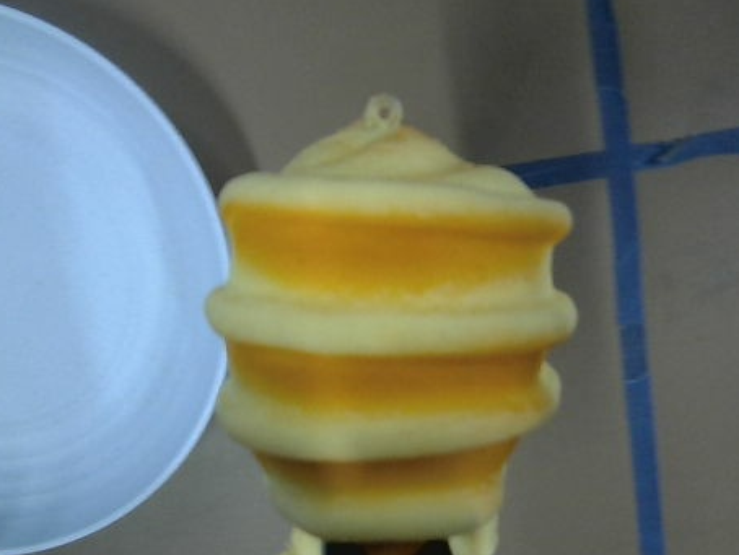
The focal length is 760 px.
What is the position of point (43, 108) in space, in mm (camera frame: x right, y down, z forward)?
(-116, -60, 262)

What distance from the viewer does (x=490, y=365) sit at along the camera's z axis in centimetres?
12.6

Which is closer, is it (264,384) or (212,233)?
(264,384)

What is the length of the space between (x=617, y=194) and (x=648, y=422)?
9.1 cm

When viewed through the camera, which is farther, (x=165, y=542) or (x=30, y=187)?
(x=165, y=542)

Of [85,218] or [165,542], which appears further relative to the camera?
[165,542]

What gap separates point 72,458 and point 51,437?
0.039ft

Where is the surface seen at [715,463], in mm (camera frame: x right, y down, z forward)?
(137, 73, 309)

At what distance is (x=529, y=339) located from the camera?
0.409 feet

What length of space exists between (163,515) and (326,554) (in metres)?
0.190

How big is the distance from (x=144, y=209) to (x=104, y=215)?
15 millimetres

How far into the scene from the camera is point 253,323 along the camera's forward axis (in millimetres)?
121

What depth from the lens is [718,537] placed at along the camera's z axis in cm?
31.6

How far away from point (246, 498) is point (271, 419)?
19.5 cm

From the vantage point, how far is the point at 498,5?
26.8cm

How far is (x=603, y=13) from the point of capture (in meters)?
0.270

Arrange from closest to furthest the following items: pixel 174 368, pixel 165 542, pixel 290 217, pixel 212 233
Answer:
1. pixel 290 217
2. pixel 212 233
3. pixel 174 368
4. pixel 165 542

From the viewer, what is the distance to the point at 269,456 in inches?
4.99

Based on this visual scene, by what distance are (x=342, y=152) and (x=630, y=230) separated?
7.30 inches

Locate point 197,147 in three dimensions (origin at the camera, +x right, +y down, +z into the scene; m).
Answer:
(-0.063, -0.048, 0.273)

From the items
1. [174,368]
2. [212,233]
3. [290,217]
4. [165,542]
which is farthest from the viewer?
[165,542]

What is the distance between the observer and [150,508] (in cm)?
30.2

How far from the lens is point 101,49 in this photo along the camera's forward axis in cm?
26.4
